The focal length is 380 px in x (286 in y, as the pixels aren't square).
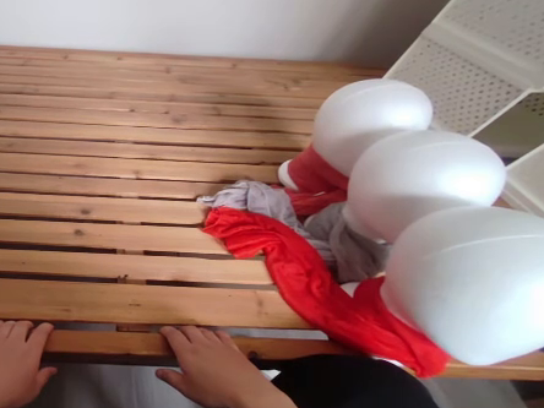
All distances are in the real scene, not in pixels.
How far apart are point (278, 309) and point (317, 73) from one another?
1.189m

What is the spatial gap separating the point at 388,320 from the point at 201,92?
0.903 meters

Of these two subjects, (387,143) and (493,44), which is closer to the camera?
(387,143)

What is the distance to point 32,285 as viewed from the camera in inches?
20.02

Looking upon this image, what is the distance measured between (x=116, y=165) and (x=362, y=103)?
18.37 inches

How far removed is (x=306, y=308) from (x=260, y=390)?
24.4cm

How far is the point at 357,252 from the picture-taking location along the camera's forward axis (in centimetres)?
76.1

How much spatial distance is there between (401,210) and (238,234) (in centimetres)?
23.5

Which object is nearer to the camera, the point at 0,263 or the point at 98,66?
the point at 0,263

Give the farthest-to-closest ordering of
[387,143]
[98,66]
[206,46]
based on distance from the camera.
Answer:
1. [206,46]
2. [98,66]
3. [387,143]

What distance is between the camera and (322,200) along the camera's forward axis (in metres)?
0.855

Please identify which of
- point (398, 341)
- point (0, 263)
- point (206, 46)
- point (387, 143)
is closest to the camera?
point (0, 263)

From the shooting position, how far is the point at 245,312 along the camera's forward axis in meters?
0.633

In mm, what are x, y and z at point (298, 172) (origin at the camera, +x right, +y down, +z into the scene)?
(46, -87, 896)

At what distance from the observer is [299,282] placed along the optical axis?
700 millimetres

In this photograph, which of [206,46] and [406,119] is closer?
[406,119]

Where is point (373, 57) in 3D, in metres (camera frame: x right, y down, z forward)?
(0.340, -0.735, 1.760)

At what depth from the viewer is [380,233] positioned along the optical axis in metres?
0.741

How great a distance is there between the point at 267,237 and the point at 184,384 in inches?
13.95

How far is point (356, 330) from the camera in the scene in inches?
25.15

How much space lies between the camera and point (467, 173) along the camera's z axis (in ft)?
2.224

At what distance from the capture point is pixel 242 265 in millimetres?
705

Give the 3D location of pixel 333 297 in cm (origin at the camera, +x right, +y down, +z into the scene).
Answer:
(8.1, 18.7, 68.4)
